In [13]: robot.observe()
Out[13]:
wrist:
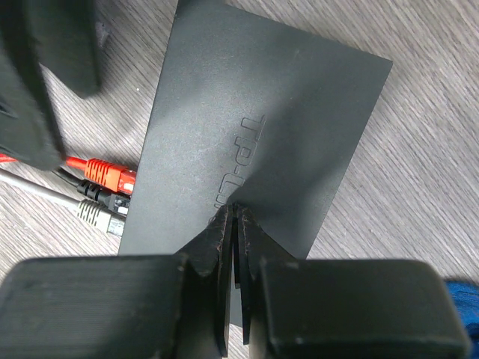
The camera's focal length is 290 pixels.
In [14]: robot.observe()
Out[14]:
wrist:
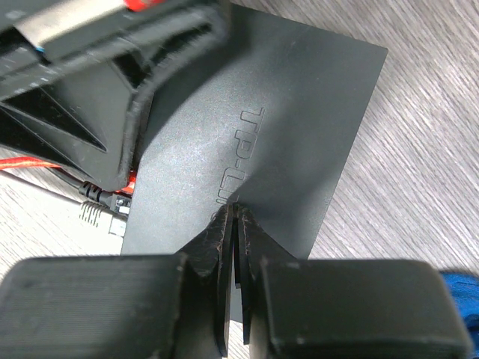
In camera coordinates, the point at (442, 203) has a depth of 16.9cm.
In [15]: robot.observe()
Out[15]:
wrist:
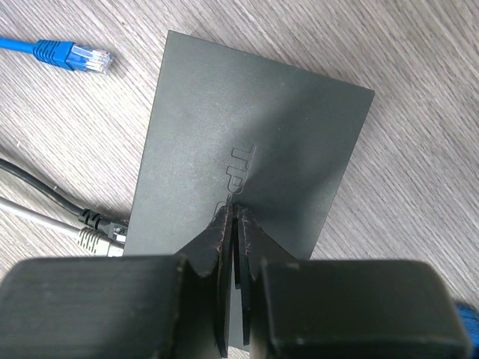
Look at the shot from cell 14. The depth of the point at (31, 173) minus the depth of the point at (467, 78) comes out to 3.6cm.
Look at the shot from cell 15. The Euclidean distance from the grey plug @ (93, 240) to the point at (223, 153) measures 10.3cm.
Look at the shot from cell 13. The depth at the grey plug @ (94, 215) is 17.3cm.
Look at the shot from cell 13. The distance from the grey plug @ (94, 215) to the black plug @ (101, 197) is 1.4cm.
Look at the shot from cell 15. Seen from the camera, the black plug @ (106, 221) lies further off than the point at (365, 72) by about 2.4cm.
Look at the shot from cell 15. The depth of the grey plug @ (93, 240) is 17.9cm.
